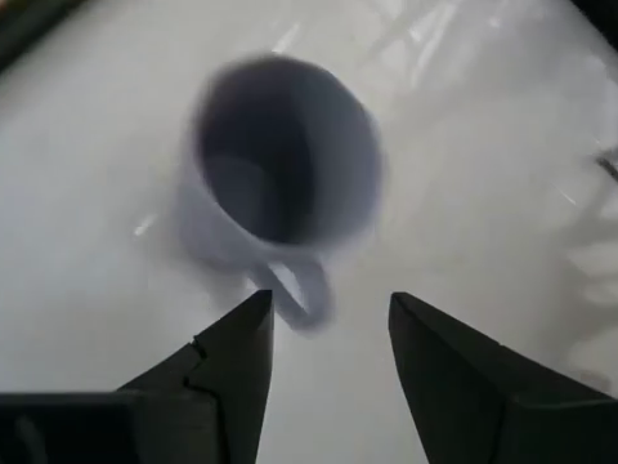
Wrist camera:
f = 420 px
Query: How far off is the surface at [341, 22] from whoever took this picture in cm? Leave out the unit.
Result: 33.2
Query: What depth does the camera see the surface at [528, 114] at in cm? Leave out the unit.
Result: 40.9
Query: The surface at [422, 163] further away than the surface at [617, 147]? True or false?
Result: False
